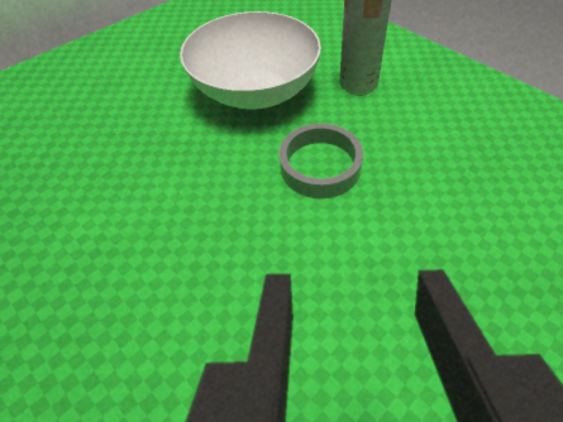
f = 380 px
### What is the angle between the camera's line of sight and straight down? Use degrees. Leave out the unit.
35

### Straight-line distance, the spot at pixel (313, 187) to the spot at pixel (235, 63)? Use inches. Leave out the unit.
10

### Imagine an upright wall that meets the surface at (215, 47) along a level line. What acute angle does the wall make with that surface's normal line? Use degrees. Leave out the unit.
56

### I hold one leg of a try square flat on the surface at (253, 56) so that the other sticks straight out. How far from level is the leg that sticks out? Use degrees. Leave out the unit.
50

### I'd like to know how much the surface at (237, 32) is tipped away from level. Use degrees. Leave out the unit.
64

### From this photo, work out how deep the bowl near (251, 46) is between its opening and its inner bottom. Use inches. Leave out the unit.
2

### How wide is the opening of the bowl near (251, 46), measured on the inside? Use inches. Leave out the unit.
6

